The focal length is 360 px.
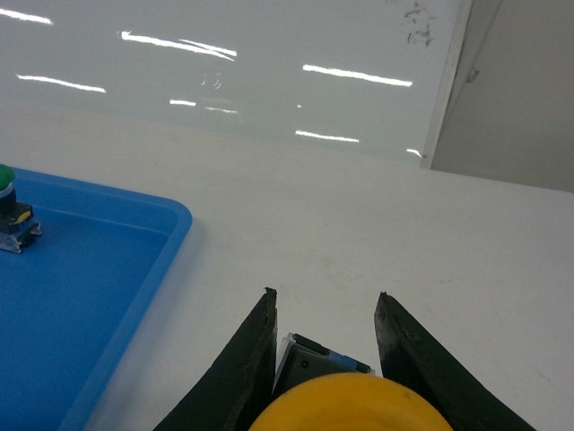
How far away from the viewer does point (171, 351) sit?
11.39 inches

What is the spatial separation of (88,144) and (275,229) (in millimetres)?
298

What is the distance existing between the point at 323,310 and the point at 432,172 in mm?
351

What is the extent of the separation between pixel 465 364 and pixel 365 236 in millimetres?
172

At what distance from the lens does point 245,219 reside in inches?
16.77

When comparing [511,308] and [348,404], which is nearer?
[348,404]

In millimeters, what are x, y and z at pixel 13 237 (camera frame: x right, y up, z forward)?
(-246, -11, 317)

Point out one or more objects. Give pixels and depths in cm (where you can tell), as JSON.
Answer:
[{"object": "yellow button", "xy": [350, 404], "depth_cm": 6.1}, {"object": "grey panel", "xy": [520, 90]}, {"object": "blue box", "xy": [135, 269], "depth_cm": 34.2}]

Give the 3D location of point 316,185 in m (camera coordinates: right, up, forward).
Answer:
(0.032, 0.055, 0.506)

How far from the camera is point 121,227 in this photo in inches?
15.01

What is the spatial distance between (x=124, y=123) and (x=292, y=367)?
1.858 feet

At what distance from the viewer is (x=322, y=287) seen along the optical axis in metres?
0.369

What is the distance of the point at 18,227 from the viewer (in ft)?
1.053

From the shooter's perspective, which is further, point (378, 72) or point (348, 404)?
point (378, 72)

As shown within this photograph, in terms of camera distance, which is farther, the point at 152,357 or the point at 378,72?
the point at 378,72

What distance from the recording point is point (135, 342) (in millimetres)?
290

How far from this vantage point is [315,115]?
58.1 cm

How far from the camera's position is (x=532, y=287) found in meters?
0.420
